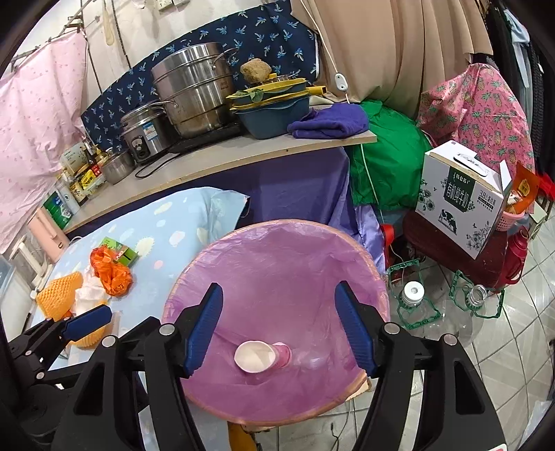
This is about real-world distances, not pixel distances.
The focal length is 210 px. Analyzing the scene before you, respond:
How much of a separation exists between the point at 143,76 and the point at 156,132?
41.3cm

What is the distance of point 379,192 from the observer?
0.621 m

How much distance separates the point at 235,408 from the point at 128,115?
1.026 meters

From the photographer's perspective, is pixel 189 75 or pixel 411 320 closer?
pixel 411 320

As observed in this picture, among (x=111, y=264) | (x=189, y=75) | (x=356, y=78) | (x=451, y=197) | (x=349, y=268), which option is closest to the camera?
(x=349, y=268)

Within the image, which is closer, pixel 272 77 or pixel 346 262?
pixel 346 262

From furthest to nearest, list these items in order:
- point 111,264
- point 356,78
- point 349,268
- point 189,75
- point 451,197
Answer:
point 356,78 → point 189,75 → point 451,197 → point 111,264 → point 349,268

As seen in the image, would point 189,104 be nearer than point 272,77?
Yes

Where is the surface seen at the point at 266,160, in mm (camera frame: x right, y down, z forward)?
(-36, -205, 581)

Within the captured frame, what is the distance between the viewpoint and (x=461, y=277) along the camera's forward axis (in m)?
0.444

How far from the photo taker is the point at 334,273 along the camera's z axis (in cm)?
26.8

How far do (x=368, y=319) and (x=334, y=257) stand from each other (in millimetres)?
181

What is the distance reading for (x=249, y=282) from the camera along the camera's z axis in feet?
1.059

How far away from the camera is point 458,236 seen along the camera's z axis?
46.5 centimetres

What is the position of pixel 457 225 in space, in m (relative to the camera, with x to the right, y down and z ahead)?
(0.511, -0.023, 0.461)

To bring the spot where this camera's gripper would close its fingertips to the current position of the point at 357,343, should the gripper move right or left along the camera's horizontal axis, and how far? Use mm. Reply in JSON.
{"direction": "right", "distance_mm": 32}

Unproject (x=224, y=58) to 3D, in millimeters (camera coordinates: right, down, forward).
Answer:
(-179, -579, 520)

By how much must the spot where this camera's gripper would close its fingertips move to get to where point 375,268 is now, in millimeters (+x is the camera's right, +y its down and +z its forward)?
(97, -1, 71)

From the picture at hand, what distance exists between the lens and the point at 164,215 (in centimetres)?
43.4

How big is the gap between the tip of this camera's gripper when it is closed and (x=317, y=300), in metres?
0.207

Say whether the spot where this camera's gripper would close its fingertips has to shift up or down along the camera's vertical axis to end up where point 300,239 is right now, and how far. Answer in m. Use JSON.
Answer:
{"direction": "up", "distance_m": 0.029}

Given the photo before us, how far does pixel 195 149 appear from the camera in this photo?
0.681 m

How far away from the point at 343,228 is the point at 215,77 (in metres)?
0.668

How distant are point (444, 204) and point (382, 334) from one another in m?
0.616

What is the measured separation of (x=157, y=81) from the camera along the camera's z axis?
503mm

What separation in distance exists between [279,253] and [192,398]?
0.222 metres

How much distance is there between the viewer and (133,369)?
6.1 cm
